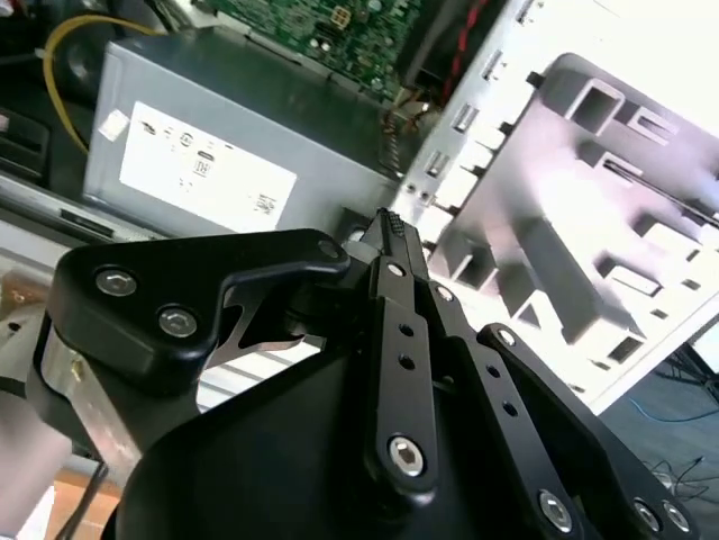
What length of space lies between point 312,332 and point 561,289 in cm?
26.1

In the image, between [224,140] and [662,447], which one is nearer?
[224,140]

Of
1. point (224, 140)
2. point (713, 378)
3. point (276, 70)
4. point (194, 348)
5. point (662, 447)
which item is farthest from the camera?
point (662, 447)

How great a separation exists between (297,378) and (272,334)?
0.109ft

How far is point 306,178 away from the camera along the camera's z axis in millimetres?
214

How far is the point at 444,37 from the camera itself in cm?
17.9

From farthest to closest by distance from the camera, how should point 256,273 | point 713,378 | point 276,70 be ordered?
1. point 713,378
2. point 276,70
3. point 256,273

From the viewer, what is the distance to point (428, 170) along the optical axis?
7.69 inches

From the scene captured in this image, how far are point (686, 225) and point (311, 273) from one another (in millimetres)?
400

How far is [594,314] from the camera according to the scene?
27.0cm

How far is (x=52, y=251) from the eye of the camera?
22.7 centimetres

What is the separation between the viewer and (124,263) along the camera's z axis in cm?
8.1

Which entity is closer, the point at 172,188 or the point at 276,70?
the point at 172,188

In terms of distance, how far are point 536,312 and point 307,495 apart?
1.341 feet

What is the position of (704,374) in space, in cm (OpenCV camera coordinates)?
(92.7, 28.7, 117.5)

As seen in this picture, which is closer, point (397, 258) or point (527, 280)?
point (397, 258)

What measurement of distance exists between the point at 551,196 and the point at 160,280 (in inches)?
13.99

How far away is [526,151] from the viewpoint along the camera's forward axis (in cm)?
35.3

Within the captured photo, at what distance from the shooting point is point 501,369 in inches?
3.88

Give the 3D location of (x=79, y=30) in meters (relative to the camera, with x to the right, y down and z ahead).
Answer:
(-0.203, -0.172, 0.321)

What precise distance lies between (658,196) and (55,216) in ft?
1.405

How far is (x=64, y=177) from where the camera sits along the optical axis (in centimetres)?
24.1

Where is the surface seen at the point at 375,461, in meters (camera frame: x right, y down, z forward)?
(0.002, 0.027, 0.062)
